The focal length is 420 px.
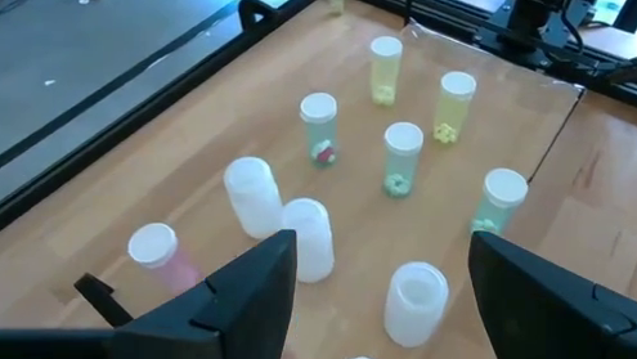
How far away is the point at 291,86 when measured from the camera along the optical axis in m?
0.634

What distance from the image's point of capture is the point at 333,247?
0.306 metres

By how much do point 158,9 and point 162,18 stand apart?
0.098 metres

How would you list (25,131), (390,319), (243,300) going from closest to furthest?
1. (243,300)
2. (390,319)
3. (25,131)

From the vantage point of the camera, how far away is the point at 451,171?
0.341 metres

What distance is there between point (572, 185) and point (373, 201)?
317 mm

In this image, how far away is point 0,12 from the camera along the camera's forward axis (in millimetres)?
2426

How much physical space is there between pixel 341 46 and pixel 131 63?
1733 mm

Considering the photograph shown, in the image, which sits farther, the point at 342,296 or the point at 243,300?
the point at 342,296

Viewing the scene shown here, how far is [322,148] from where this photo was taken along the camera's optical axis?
0.344 metres

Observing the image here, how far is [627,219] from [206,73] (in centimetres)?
60.4

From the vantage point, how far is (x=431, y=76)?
413 mm

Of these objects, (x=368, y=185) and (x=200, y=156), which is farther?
(x=200, y=156)

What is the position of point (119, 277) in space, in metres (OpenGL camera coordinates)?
(-0.216, -0.107, -0.463)

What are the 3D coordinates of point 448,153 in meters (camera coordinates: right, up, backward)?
(0.112, 0.022, -0.352)

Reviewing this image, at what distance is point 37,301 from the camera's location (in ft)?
1.483

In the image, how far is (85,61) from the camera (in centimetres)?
212.4

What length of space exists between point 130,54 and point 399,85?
2.075m

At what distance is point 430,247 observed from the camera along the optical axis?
0.301 meters

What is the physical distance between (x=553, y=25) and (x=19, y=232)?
0.801 m

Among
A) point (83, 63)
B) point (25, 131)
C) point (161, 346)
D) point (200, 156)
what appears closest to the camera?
point (161, 346)

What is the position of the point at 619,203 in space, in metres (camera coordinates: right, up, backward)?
(0.362, -0.029, -0.475)

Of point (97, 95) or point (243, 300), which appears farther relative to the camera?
point (97, 95)
